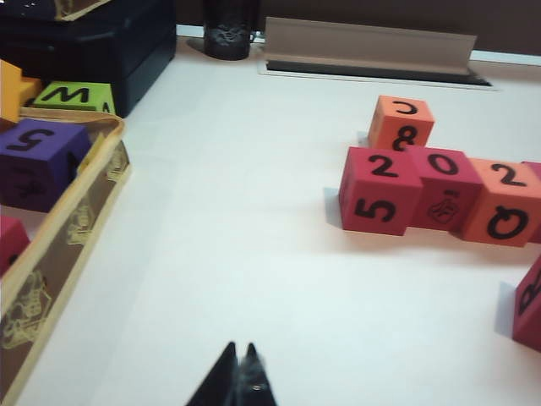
(1) If the image were flipped so that up becomes down, which side of the purple block at [42, 152] would the red block at [380, 188] be on, right or left?
Solution: Right.
(2) Suppose a light puff of air blows the purple block at [42, 152] slightly toward the camera's left. Do the purple block at [42, 152] and the red block at [380, 188] end up further apart or closer together?
Solution: Further apart.
